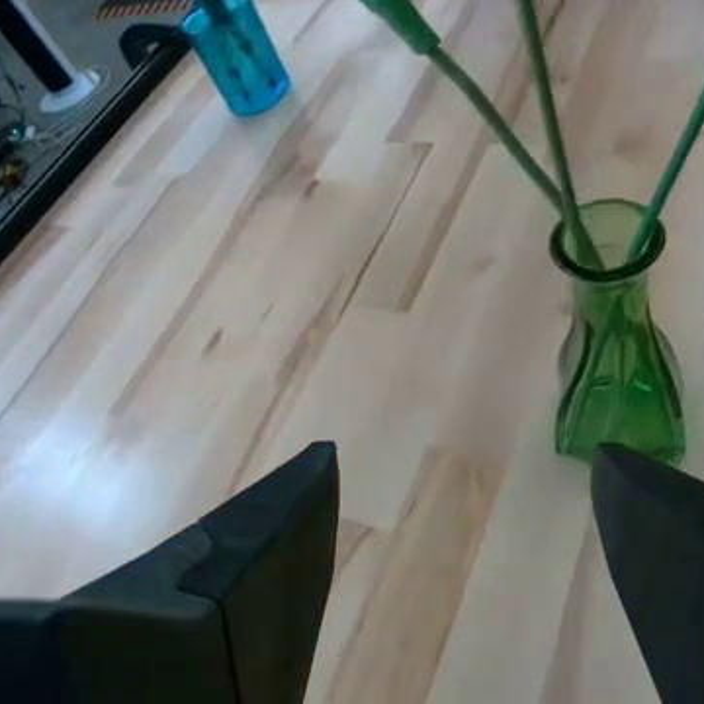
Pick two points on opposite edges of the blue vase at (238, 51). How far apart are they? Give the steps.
Physical size ~ 5.9 cm
Opposite edges: (207, 68), (268, 37)
Size in the image = sqrt((268 - 207)**2 + (68 - 37)**2) = 68 px
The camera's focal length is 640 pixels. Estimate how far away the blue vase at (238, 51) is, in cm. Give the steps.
Depth = focal length * physical size / size in the image = 640 * 5.9 / 68 = 55.5 cm
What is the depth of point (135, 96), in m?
0.648
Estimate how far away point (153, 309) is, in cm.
45.6
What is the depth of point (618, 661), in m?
0.247
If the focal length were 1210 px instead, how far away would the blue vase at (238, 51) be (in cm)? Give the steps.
Depth = focal length * physical size / size in the image = 1210 * 5.9 / 68 = 105.0 cm
